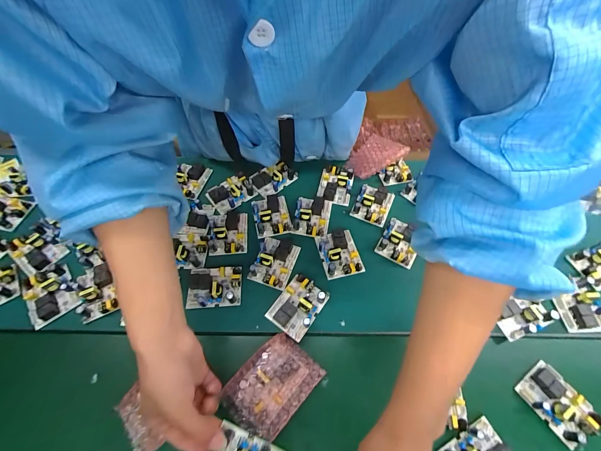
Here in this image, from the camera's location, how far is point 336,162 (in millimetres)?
583

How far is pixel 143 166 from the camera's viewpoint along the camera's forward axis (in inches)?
11.10

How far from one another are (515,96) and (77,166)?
341 mm

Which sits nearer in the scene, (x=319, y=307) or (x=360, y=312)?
(x=319, y=307)

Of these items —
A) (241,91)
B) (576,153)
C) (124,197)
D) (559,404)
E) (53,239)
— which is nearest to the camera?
(576,153)

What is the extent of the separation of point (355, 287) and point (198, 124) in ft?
1.240

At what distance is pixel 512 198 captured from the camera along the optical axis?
0.623 ft

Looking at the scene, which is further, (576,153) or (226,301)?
(226,301)

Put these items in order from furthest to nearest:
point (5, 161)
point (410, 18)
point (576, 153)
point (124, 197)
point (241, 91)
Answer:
point (5, 161), point (241, 91), point (124, 197), point (410, 18), point (576, 153)

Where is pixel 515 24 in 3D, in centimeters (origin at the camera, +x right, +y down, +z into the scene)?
(11.4, -10.7, 15.0)

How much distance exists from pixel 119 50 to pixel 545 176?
0.305 metres

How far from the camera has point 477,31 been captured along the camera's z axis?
16.8 cm

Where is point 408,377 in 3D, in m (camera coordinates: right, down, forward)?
(0.098, 0.138, 0.256)

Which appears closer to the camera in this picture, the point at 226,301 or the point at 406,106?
the point at 226,301

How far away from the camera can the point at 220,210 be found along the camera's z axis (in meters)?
0.519

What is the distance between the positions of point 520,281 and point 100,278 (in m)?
0.515

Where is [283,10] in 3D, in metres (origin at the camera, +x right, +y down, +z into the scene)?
(-0.012, -0.148, 0.193)

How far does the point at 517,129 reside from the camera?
18.4cm

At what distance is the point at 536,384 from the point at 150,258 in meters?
0.519

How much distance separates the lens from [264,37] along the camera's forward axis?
210mm

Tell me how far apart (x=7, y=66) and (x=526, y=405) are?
635mm

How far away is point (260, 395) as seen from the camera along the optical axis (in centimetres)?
36.2

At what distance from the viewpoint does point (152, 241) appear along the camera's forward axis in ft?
0.952
